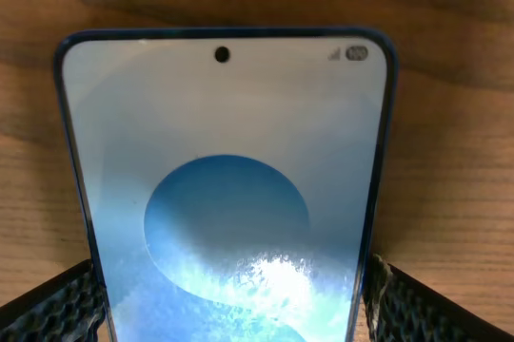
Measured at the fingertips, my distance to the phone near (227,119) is 5cm.
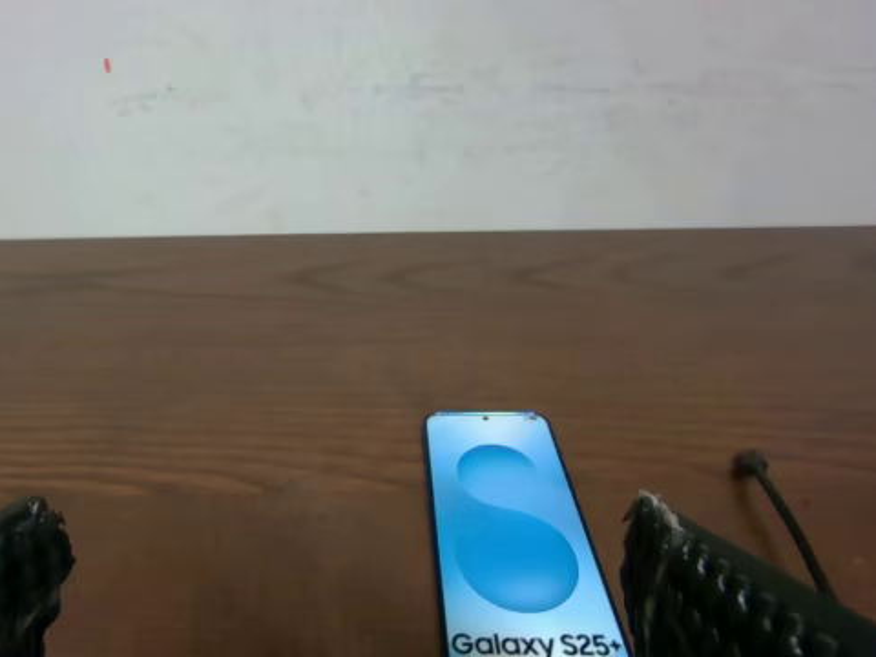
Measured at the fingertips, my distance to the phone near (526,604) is 20cm.
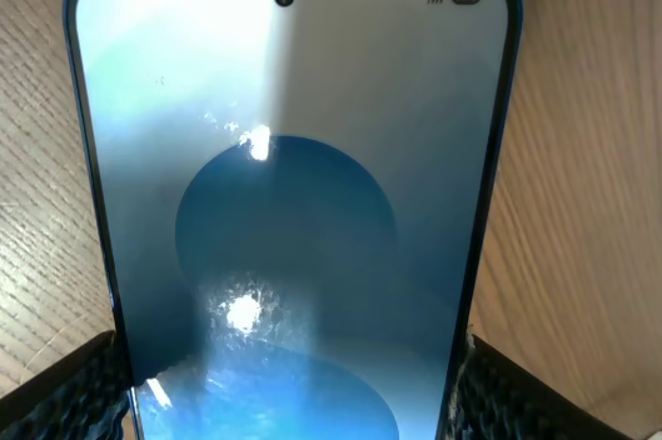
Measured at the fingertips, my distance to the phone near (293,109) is 6cm.
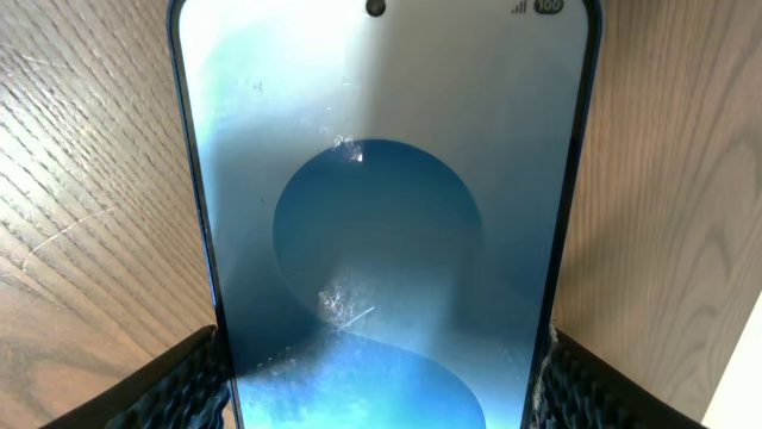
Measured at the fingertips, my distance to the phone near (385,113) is 6cm.
